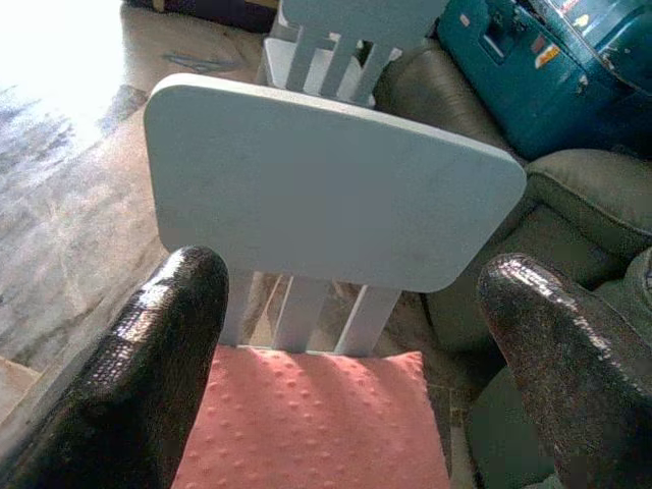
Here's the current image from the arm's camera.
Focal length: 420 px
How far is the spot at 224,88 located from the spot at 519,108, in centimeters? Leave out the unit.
68.3

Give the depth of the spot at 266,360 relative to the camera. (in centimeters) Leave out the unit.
50.2

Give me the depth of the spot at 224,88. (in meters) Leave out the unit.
0.338

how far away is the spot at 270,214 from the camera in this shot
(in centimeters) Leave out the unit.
40.9

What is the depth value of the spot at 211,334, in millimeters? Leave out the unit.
89

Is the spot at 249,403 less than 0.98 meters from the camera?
yes

